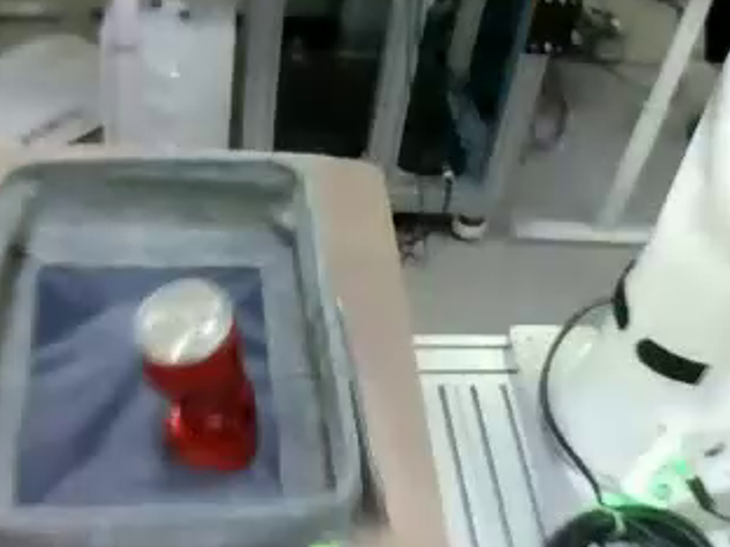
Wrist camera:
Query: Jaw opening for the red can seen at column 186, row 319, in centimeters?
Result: 4.8 centimetres
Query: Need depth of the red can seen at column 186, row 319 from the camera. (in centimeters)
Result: 41.3 centimetres
